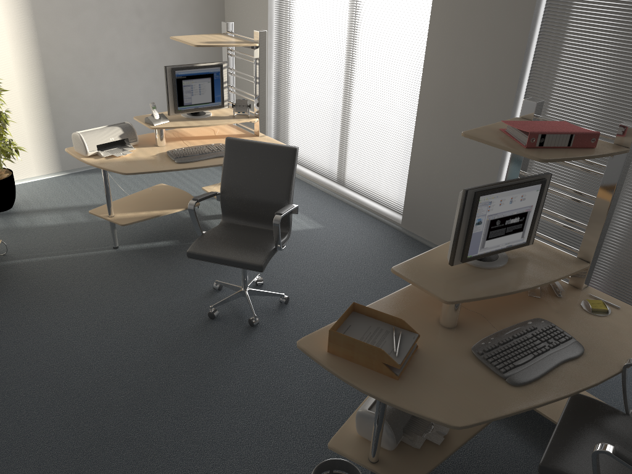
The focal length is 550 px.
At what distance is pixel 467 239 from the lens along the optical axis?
7.94ft

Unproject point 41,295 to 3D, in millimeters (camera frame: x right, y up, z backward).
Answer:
(-1855, -394, -3693)

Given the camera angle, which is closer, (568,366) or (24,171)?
(568,366)

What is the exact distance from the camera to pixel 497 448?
275 centimetres

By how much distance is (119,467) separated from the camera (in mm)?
2548

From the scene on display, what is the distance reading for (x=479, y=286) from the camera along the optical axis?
242 cm

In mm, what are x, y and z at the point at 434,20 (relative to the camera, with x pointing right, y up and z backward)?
(857, 1565, -3948)

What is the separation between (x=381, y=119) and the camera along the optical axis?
4712 mm

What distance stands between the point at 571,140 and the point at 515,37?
151 cm

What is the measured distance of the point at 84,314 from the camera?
3536 millimetres

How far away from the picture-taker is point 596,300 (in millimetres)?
2618

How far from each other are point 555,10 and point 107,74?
4084 mm

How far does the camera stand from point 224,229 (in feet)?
11.7

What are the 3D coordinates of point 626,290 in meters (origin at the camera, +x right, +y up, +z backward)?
(1.98, -0.34, -3.49)

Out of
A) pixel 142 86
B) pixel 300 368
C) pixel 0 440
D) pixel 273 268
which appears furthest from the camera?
pixel 142 86

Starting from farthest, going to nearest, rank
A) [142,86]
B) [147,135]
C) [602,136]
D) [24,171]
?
[142,86] > [24,171] > [147,135] > [602,136]

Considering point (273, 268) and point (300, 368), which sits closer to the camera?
point (300, 368)

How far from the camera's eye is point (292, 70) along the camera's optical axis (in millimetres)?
5438

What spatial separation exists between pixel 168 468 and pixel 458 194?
2816 mm

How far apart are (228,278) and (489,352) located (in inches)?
87.0

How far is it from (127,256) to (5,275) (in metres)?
0.83

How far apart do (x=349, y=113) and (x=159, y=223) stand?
1952mm

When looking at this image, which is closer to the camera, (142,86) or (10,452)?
(10,452)
